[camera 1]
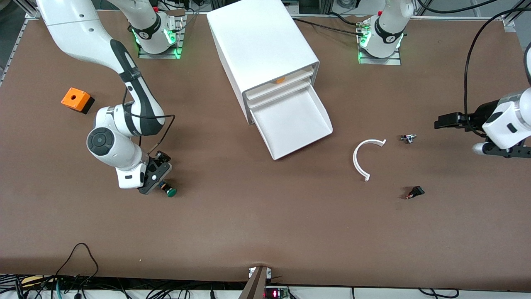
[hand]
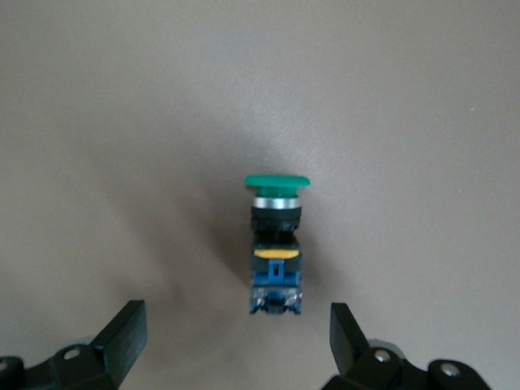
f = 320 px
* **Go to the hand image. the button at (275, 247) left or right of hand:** right
